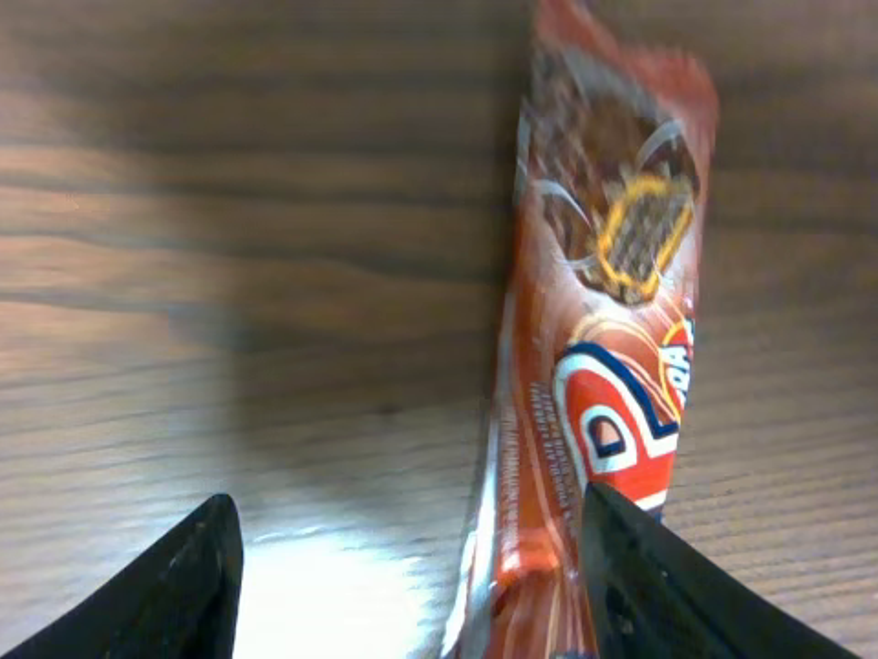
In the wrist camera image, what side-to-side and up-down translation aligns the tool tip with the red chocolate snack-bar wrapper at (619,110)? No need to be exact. 5 cm right, then 6 cm up
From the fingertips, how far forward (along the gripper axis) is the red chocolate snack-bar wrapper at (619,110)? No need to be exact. approximately 6 cm
